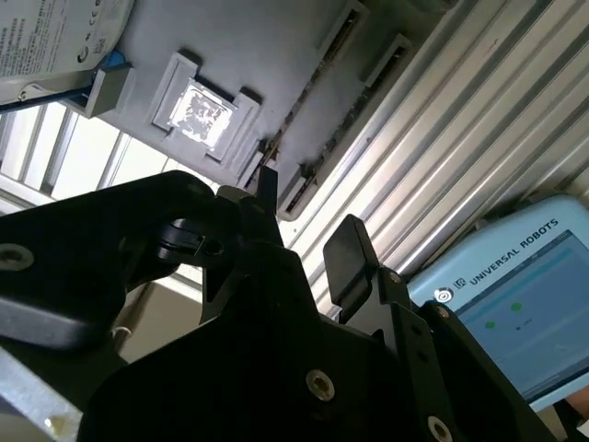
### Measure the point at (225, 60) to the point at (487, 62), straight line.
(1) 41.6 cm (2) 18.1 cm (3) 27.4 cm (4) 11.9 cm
2

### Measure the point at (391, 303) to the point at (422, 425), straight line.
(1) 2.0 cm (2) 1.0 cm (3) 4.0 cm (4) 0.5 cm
3

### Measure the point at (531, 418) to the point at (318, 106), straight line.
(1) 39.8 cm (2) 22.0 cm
2

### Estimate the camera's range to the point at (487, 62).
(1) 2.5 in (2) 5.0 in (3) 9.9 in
3

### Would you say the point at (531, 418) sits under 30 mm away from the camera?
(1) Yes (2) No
2

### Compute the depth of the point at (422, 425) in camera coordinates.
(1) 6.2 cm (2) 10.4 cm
1

